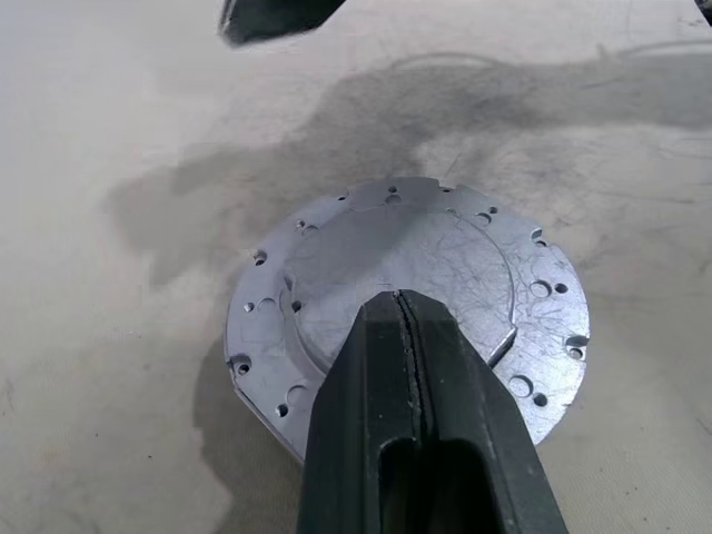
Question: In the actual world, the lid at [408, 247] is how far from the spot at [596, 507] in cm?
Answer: 7.8 cm

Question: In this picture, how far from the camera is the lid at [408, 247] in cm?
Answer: 11.9 cm

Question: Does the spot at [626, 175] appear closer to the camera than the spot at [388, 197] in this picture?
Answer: No

